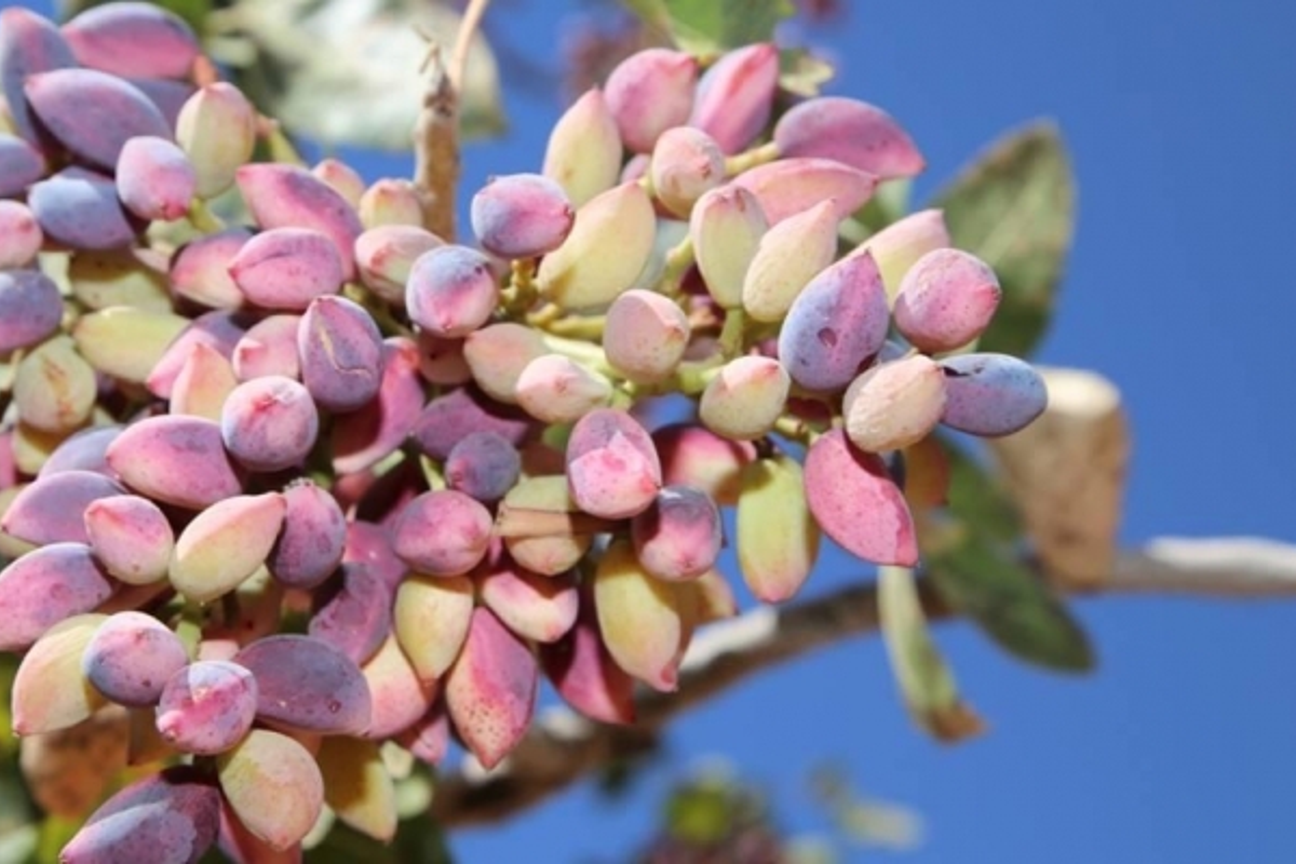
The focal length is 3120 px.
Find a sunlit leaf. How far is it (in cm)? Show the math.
Location: (1016, 230)
Endpoints: (1016, 130), (1018, 355)
Apparent span = √((1018 - 1016)² + (355 - 130)²) = 225 px
Actual span ≈ 3.7 cm
Distance = focal length · actual span / apparent span = 3120 · 3.7 / 225 = 51.3 cm
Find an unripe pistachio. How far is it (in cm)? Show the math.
Location: (806, 186)
Endpoints: (733, 182), (878, 186)
Apparent span = √((878 - 733)² + (186 - 182)²) = 145 px
Actual span ≈ 1.8 cm
Distance = focal length · actual span / apparent span = 3120 · 1.8 / 145 = 38.7 cm
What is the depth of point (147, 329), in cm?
38.5
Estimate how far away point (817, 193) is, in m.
0.38
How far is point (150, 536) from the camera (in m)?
0.35
